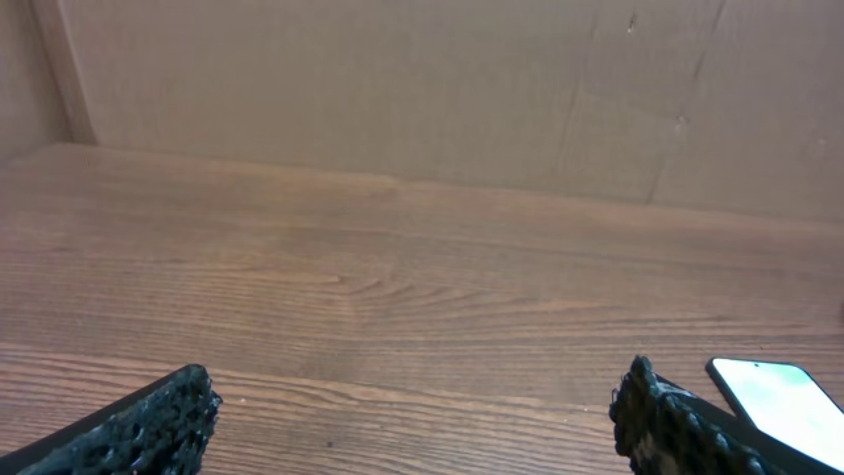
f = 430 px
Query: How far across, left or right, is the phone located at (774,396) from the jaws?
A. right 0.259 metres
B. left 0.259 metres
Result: A.
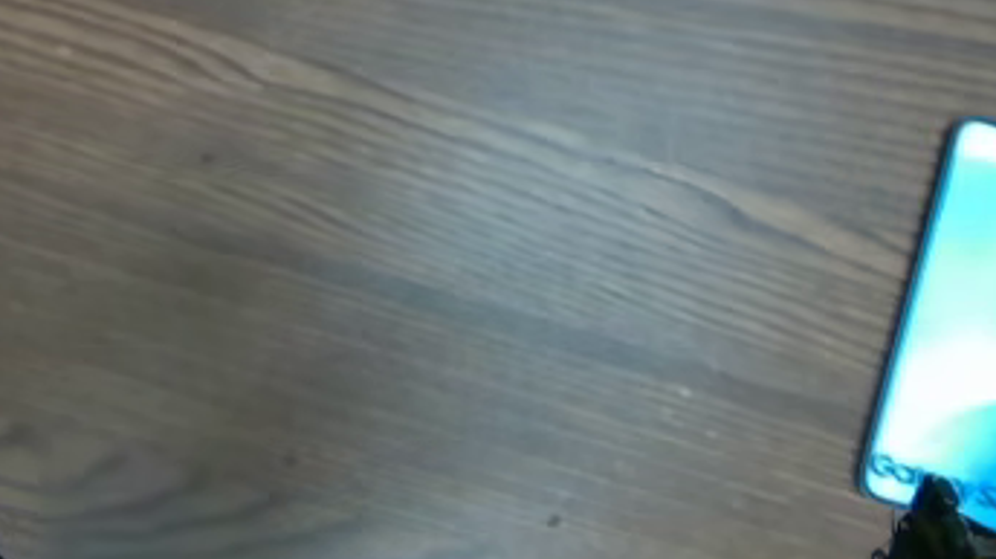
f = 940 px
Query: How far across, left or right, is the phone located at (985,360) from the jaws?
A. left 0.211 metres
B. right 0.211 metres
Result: B.
